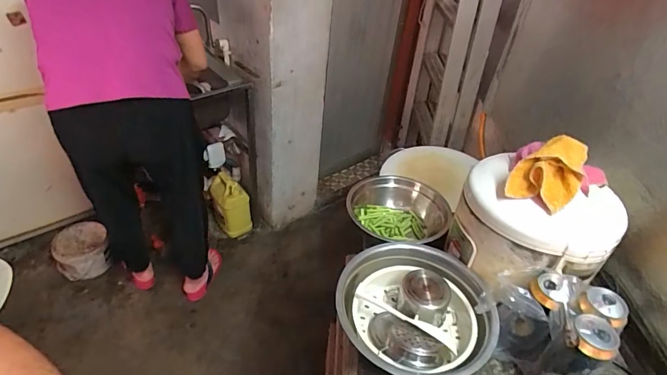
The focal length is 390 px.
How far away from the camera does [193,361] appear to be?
1492 millimetres

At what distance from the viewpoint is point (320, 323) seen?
5.284ft

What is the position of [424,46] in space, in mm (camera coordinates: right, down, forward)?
(498, -774, 2120)

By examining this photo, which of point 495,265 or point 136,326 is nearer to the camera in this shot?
point 495,265

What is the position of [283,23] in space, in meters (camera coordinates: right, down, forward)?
(-0.175, -0.576, 1.360)

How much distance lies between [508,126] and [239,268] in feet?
4.384

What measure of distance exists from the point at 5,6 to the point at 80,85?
1.502 feet

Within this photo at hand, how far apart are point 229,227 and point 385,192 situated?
1167mm

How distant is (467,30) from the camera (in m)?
1.513

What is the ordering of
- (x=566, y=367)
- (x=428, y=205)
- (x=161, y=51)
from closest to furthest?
(x=566, y=367) < (x=428, y=205) < (x=161, y=51)

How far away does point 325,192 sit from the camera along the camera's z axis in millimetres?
2177

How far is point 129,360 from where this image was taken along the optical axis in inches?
58.05

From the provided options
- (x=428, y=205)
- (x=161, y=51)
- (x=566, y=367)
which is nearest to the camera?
(x=566, y=367)

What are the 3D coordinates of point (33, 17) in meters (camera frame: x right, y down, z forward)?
(-0.931, -0.529, 1.202)

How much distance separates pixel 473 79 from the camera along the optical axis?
1612 mm

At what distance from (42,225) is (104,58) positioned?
0.986 metres

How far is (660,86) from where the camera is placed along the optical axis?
705 millimetres

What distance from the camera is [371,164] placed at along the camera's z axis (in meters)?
2.377

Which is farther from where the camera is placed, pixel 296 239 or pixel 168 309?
pixel 296 239

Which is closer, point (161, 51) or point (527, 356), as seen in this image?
point (527, 356)

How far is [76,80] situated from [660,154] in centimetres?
154.0

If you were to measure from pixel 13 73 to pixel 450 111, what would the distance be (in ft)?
5.626

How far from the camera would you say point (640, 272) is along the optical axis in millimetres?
723
